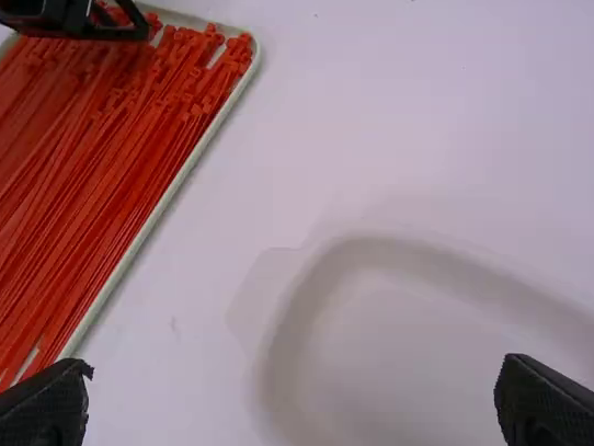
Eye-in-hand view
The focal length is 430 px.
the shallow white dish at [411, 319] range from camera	265 millimeters
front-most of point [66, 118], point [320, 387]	point [320, 387]
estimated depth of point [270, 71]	368 millimeters
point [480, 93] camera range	327 millimeters
